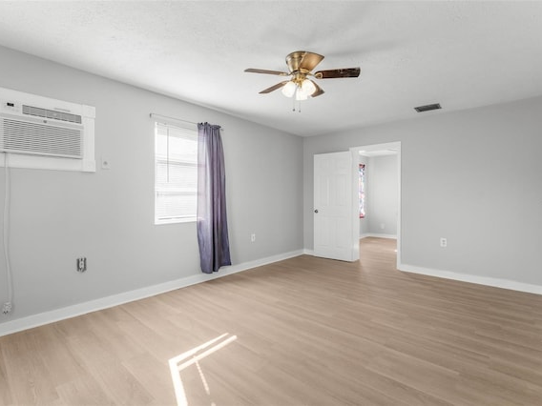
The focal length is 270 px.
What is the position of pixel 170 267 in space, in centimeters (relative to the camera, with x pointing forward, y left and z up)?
(364, 133, -85)

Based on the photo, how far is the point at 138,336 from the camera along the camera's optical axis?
241cm

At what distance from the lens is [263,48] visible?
2411 millimetres

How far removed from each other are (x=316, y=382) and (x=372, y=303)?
5.34 feet

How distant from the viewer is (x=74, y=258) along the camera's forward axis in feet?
9.28

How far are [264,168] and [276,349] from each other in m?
3.40

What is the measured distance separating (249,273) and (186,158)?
206 centimetres

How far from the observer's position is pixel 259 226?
4969 mm

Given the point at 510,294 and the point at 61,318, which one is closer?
the point at 61,318

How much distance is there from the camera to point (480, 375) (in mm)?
1876

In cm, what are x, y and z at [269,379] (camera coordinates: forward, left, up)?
(184, 1, -118)

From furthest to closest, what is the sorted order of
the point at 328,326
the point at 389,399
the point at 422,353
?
the point at 328,326 > the point at 422,353 > the point at 389,399

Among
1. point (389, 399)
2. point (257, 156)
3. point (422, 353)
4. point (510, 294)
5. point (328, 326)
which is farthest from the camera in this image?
point (257, 156)

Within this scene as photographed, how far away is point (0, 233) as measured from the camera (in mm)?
2406

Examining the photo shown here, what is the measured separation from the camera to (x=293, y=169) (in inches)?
227

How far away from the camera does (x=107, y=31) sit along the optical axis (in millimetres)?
2215

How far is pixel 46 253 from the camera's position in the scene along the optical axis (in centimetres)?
265

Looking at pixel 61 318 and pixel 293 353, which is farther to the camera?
pixel 61 318

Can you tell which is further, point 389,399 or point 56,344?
point 56,344

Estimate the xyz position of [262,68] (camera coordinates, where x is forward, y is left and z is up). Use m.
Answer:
(2.80, 0.08, 1.37)

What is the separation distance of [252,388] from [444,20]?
9.58 ft

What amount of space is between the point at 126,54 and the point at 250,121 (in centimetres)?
244

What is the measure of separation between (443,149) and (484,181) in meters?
0.73
